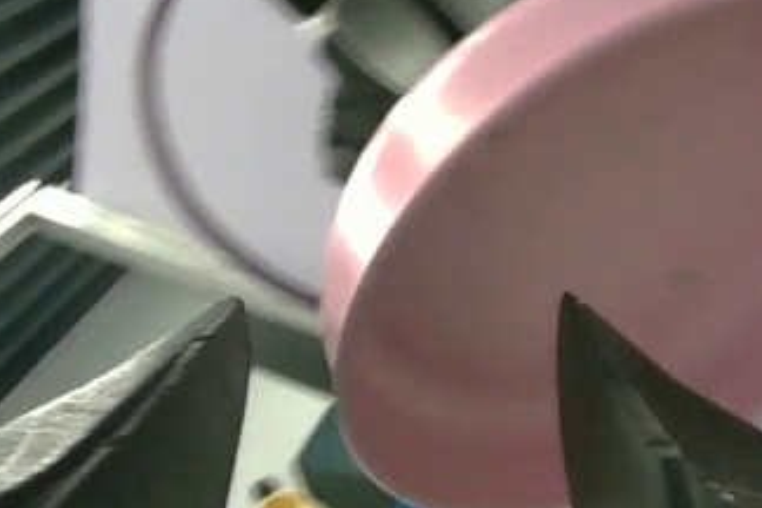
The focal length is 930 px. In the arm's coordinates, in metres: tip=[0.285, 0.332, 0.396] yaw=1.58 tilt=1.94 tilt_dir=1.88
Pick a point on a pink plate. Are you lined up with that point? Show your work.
Pink plate: at (730, 85)
Spot straight below the gripper: (398, 318)
Gap right in the picture: about 0.061 m
Gap up in the picture: about -0.003 m
Picture right, in the arm's axes = (cos(yaw), sin(yaw)) = (cos(1.58), sin(1.58)) = (-0.009, 1.000)
Picture up, in the arm's axes = (-sin(yaw), cos(yaw)) = (-1.000, -0.009)
Move = gap right * picture right + gap up * picture up = 0.061 * (-0.009, 1.000) + (-0.003) * (-1.000, -0.009) = (0.002, 0.061) m
New position = tip + move = (0.285, 0.332) + (0.002, 0.061) = (0.287, 0.393) m
Distance to move = sqrt(0.002^2 + 0.061^2) = 0.061 m
Lined up (within 0.02 m)? 0.061 >= 0.02, so no
